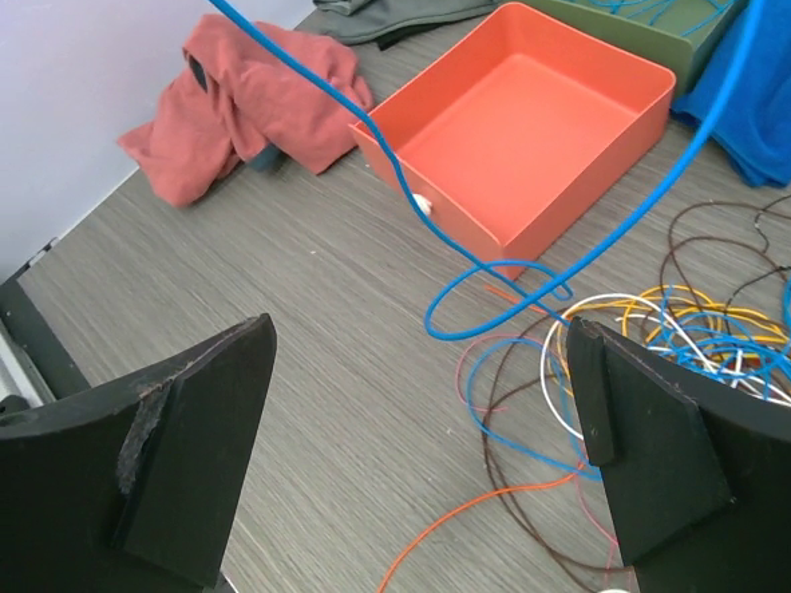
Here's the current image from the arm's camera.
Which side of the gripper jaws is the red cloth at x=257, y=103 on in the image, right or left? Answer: Left
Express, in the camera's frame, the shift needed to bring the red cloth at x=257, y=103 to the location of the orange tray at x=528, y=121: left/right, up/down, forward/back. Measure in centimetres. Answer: Right 24.6 centimeters, down 1.5 centimeters, forward 0.4 centimeters
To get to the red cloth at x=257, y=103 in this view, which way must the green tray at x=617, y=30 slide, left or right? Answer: Left
